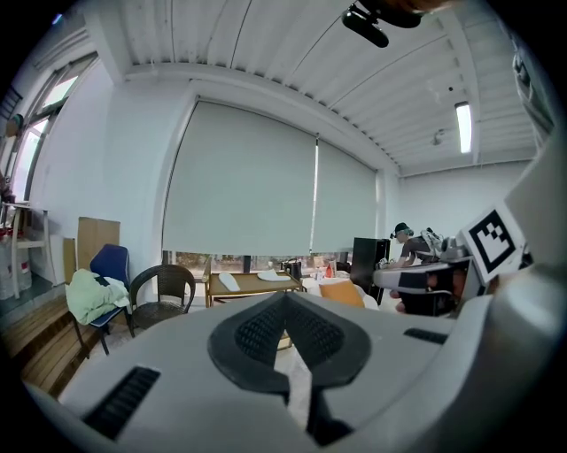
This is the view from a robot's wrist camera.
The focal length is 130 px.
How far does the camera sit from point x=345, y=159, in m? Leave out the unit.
2.186
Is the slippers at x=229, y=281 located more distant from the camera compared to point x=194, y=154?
No.
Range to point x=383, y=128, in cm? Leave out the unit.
176.7
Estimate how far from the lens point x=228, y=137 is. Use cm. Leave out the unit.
131.4
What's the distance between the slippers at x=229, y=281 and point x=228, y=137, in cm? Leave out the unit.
151.2
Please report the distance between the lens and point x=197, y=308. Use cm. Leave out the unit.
102.1
